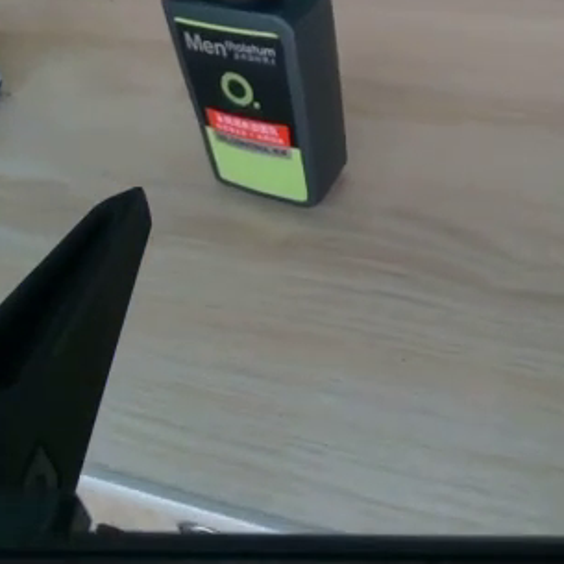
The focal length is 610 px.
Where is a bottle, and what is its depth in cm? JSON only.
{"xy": [248, 12], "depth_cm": 23.8}
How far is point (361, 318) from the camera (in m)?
0.254
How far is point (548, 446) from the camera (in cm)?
21.0
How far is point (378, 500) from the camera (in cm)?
20.3
